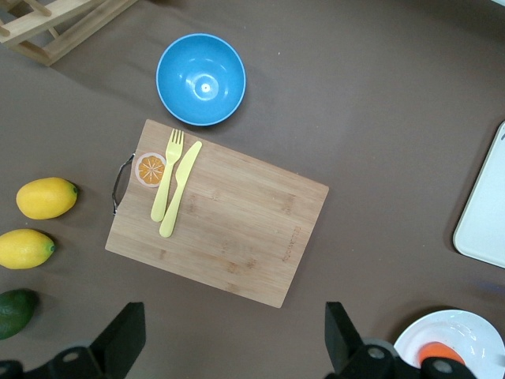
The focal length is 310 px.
Which way should the camera pan to push the orange located at <150, 167> further from the centre of the view, left or right?
=> right
Shooting from very close at one fixed distance, which of the blue bowl located at <200, 73> or the orange located at <150, 167> would need more photos stitched together to cover all of it?
=> the blue bowl
Would the plate located at <463, 331> sit on the right once the photo is rotated through 180 degrees?
=> no
Which side should I shove the plate located at <463, 331> from, right or left, so it slides out of the frame across the more distant side edge?
=> right
